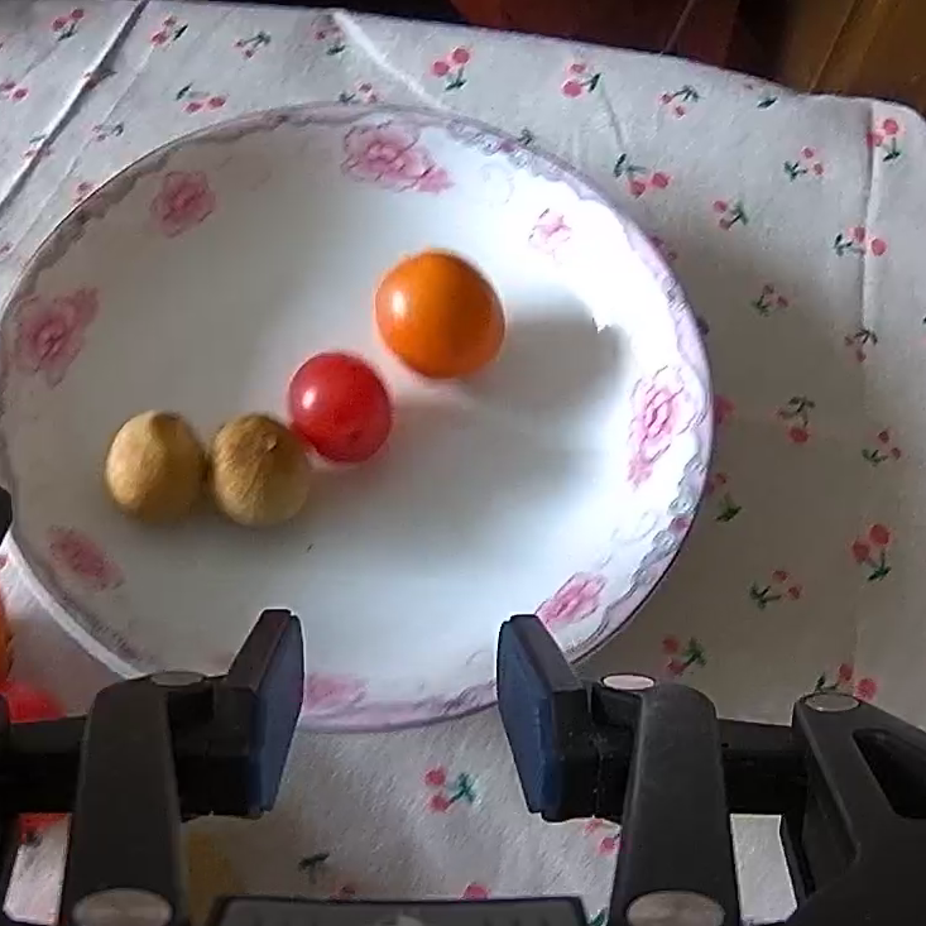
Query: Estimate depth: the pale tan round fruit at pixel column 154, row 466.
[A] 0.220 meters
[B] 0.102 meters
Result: [A]
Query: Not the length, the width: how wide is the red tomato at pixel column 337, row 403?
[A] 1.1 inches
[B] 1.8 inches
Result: [A]
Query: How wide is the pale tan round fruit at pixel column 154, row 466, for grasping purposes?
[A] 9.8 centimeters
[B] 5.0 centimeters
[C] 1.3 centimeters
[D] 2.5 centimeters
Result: [D]
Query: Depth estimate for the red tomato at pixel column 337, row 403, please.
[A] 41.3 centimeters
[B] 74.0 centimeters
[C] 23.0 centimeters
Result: [C]
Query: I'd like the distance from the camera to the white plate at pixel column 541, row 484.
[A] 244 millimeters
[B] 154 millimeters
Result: [A]
